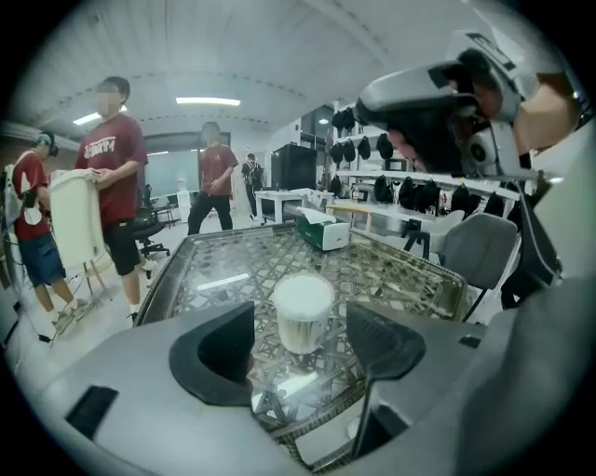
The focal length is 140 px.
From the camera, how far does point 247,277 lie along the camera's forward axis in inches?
10.89

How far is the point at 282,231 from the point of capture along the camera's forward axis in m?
0.55

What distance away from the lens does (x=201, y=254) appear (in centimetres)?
34.8

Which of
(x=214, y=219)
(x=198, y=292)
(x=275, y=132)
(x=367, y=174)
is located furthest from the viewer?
(x=275, y=132)

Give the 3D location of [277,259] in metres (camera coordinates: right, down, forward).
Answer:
(-0.060, 0.061, 0.350)

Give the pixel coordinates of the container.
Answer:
[302,311]

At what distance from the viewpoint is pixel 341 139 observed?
1.54 m

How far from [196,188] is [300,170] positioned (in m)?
3.75

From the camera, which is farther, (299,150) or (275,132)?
(275,132)

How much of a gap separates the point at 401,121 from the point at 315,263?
310mm

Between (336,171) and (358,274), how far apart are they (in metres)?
1.73

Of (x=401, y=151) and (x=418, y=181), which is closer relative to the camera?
(x=401, y=151)

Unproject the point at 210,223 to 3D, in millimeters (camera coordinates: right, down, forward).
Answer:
(-2162, -290, 3007)

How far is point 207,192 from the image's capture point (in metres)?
1.51

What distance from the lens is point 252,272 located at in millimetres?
293

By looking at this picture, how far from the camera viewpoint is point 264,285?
25.5 cm

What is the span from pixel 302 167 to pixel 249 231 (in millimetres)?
1170

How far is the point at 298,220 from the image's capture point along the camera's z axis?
19.90 inches
